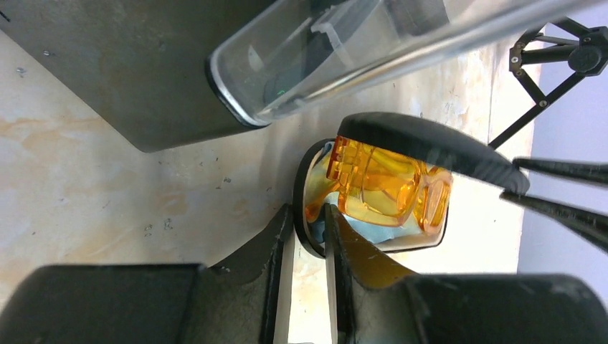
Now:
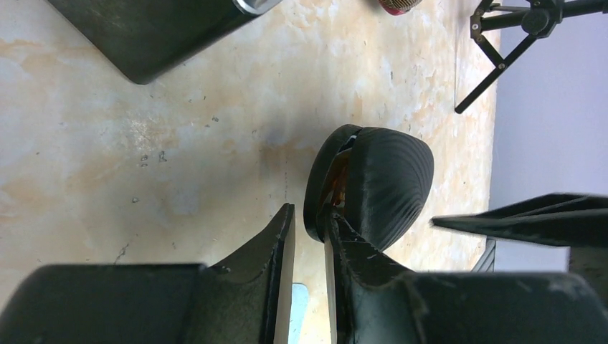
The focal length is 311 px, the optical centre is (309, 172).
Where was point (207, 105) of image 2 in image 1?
[219, 166]
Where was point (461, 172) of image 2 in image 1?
[492, 210]
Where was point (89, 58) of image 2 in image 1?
[96, 129]
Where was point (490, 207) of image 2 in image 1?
[523, 243]
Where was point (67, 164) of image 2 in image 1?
[65, 241]
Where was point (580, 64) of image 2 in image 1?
out of view
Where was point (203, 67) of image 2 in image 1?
hidden
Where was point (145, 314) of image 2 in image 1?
on the gripper
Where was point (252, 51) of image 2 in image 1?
hidden
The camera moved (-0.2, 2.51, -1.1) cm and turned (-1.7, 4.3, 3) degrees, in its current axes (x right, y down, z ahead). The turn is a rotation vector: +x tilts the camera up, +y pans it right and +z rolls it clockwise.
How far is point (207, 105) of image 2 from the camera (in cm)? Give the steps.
Same point in image 1: (219, 166)
Lens distortion: small
With the camera's turn undone = (219, 166) rotated by (1.7, -4.3, -3) degrees = (193, 162)
Parallax in y = 162 − 105 = 57 px
Pixels from centre = 162 − 172 = -10 px
Depth = (focal length × move down − pixels from centre × move ahead) ÷ parallax = (311 × 2.51 − (-10) × (-1.1)) ÷ 57 = (780.61 − 11) ÷ 57 = 769.61 ÷ 57 = 13.5 cm
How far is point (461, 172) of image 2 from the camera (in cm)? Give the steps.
Same point in image 1: (492, 210)
Lens distortion: small
With the camera's turn undone = (492, 210) rotated by (1.7, -4.3, -3) degrees = (463, 191)
Parallax in y = 191 − 172 = 19 px
Pixels from centre = 191 − 172 = 19 px
Depth = (focal length × move down − pixels from centre × move ahead) ÷ parallax = (311 × 2.51 − 19 × (-1.1)) ÷ 19 = (780.61 − (-20.9)) ÷ 19 = 801.51 ÷ 19 = 42.2 cm
